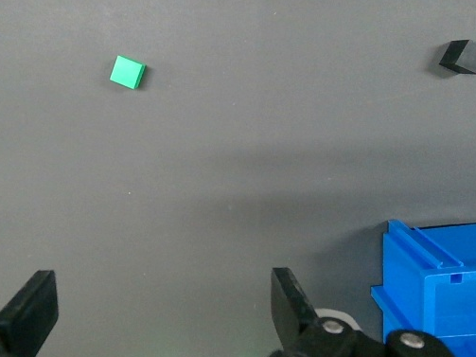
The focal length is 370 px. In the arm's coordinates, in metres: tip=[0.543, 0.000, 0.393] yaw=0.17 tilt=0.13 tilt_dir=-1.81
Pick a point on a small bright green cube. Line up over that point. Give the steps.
Small bright green cube: at (127, 72)
Going straight down, the gripper lands at: (195, 140)
Gap right in the image: about -0.091 m
Gap up in the image: about 0.102 m
Image right, in the arm's axes = (cos(yaw), sin(yaw)) = (cos(0.17), sin(0.17)) = (0.986, 0.169)
Image up, in the arm's axes = (-sin(yaw), cos(yaw)) = (-0.169, 0.986)
Move = gap right * image right + gap up * image up = -0.091 * (0.986, 0.169) + 0.102 * (-0.169, 0.986) = (-0.107, 0.085) m
New position = tip + move = (0.543, 0.000) + (-0.107, 0.085) = (0.436, 0.085) m
Distance to move = sqrt((-0.107)^2 + 0.085^2) = 0.137 m
Lined up before the move (within 0.02 m)? 0.137 >= 0.02, so no
